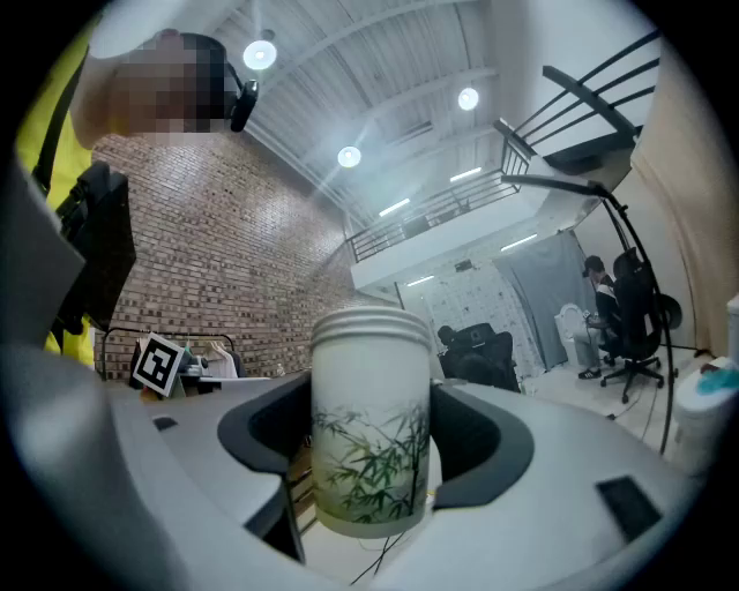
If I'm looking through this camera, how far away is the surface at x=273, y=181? 2.7 m
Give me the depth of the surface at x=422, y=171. 4.8 m
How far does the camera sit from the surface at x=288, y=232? 2.7 m
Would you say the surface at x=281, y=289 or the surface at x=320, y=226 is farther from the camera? The surface at x=320, y=226
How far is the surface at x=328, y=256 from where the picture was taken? 3.5 m
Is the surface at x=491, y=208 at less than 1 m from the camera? No
